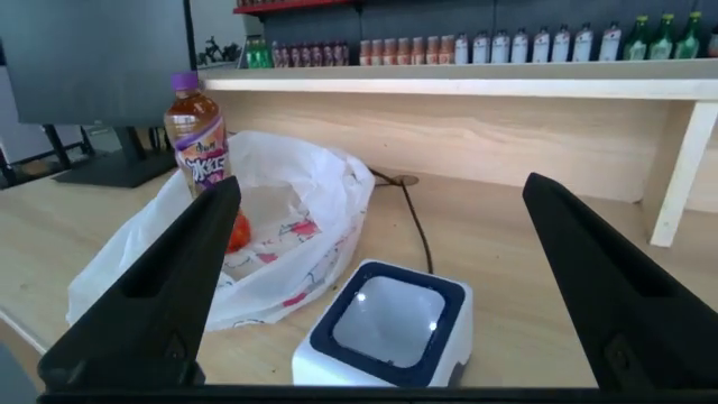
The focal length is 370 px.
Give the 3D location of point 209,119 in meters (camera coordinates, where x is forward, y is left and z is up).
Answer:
(0.412, 0.166, 0.091)

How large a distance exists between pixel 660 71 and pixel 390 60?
1.67 meters

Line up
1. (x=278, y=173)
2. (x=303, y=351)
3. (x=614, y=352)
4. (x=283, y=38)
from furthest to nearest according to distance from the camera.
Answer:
(x=283, y=38), (x=278, y=173), (x=303, y=351), (x=614, y=352)

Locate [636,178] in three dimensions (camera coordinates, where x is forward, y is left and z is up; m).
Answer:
(0.479, -0.365, 0.028)

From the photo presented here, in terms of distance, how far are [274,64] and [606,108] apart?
2060 mm

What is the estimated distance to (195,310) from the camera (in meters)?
0.09

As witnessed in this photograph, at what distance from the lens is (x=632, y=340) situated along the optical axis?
0.243 ft

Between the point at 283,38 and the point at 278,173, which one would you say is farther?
the point at 283,38

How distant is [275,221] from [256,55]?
6.336 feet

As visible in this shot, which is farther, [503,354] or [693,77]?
[693,77]

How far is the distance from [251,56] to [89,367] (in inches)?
93.45

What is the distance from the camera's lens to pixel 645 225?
17.30 inches

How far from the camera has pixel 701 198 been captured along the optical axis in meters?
0.46

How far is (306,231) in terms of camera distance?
19.96 inches

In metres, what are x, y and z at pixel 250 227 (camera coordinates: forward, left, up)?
(0.500, 0.145, -0.036)

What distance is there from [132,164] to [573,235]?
0.91 m

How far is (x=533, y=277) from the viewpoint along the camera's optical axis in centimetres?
38.3

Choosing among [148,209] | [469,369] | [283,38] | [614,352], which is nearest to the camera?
[614,352]

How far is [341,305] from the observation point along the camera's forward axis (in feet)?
0.91

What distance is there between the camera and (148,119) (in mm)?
721

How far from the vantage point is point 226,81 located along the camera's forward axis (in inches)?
26.25

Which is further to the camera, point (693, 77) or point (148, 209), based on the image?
point (148, 209)

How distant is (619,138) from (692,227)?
132 mm
